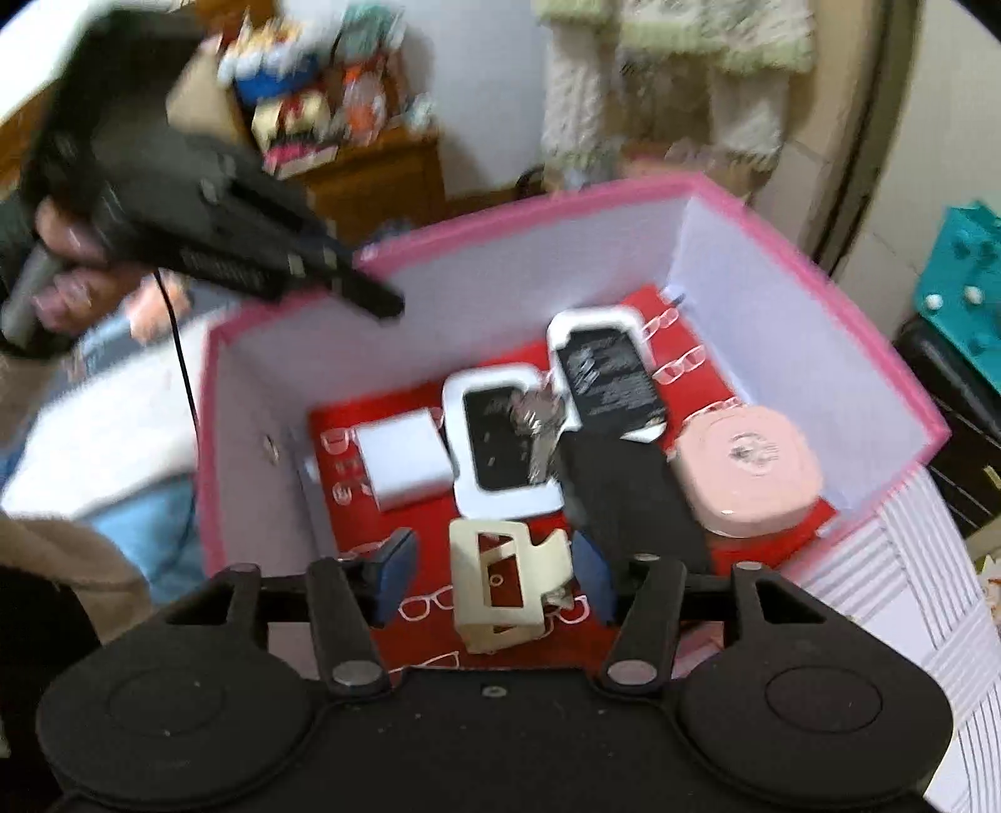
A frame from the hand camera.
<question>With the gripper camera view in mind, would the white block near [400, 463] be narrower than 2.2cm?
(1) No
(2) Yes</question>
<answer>(1) No</answer>
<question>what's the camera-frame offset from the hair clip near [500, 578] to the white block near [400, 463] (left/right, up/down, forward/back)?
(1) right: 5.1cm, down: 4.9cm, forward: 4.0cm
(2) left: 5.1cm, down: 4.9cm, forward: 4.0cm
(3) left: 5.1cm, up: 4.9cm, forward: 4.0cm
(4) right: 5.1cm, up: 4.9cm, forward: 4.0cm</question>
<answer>(3) left: 5.1cm, up: 4.9cm, forward: 4.0cm</answer>
